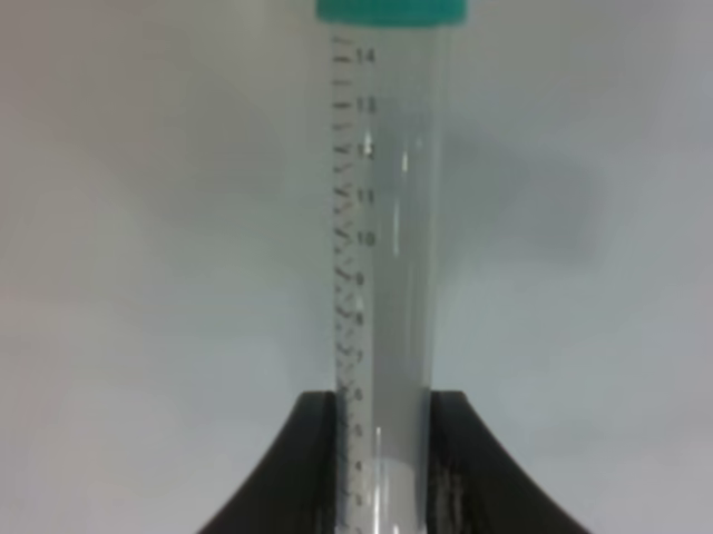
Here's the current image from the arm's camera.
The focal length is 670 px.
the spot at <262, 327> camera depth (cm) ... 17.8
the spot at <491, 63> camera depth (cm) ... 15.5
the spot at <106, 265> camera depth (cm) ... 17.5
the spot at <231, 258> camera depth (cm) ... 17.3
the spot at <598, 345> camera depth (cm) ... 17.5
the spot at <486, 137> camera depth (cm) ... 16.1
